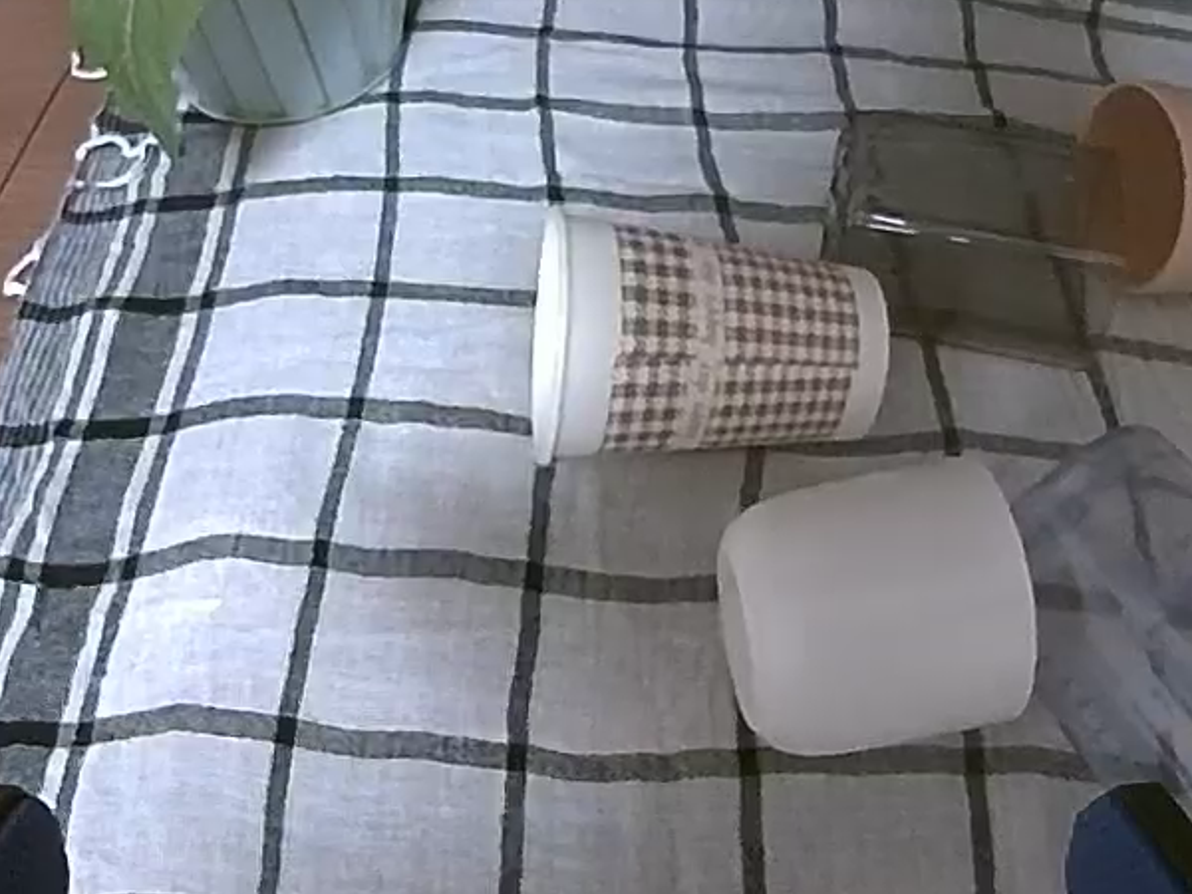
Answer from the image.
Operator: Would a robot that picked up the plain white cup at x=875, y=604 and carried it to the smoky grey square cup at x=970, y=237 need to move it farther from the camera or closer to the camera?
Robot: farther
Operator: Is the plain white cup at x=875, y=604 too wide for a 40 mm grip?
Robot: yep
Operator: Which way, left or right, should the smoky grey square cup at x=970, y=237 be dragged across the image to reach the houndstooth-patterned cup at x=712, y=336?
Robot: left
